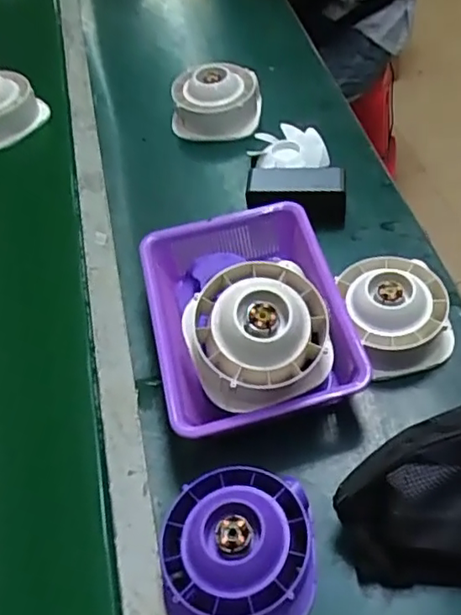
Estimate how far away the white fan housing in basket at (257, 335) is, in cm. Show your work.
Opposite edges: (255, 260), (255, 411)
Actual size ≈ 14.7 cm
Size in pixels = 411 − 260 = 151 px
Focal length ≈ 600 px
Distance from the camera = focal length × actual size ÷ size in pixels = 600 × 14.7 ÷ 151 = 58.4 cm
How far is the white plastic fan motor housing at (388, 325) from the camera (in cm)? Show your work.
Opposite edges: (380, 255), (424, 370)
Actual size ≈ 13.9 cm
Size in pixels = √((424 − 380)² + (370 − 255)²) = 123 px
Distance from the camera = focal length × actual size ÷ size in pixels = 600 × 13.9 ÷ 123 = 67.8 cm
